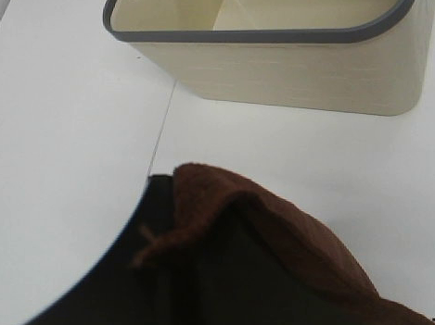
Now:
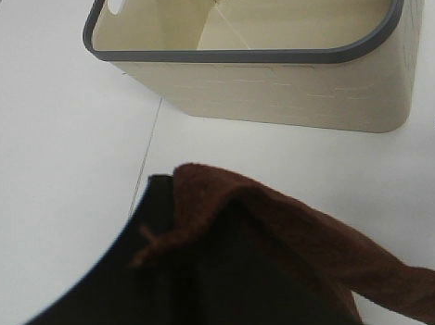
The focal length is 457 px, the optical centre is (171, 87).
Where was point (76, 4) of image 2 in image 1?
out of view
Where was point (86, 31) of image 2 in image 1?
[106, 12]
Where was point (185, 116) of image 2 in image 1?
[198, 98]
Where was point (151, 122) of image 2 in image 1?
[165, 104]
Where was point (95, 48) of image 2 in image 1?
[113, 29]
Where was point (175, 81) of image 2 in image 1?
[191, 63]
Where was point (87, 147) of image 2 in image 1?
[102, 128]
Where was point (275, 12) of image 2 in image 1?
out of view
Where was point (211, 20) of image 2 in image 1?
[226, 5]
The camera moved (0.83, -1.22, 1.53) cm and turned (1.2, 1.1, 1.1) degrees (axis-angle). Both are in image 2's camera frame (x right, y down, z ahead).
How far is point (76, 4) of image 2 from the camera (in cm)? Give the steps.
In image 1: out of view, so can't triangulate
Depth by eye ≈ 100.4 cm
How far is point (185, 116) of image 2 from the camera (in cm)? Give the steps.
In image 1: (198, 98)
Lens distortion: small
Corrected for the turn = (198, 98) rotated by (-1.2, -1.1, -1.1) degrees = (190, 107)
Disparity in y = 107 − 116 = -9 px, too small to triangulate
Depth by eye ≈ 69.3 cm
